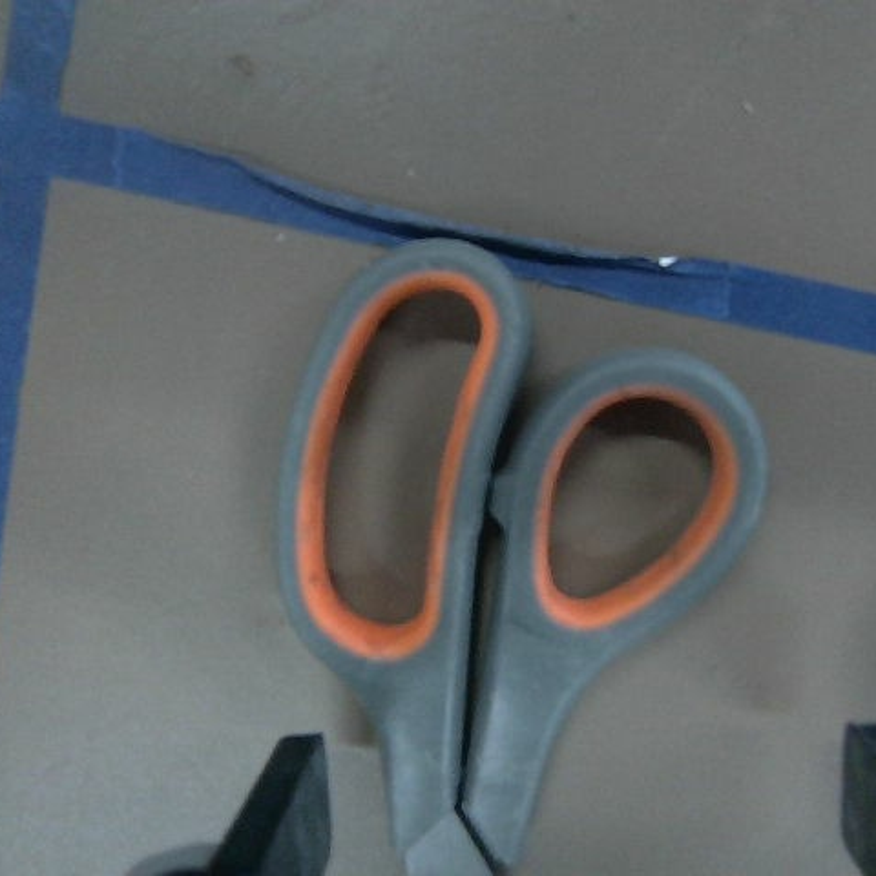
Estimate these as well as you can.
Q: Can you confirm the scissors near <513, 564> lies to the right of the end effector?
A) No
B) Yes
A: A
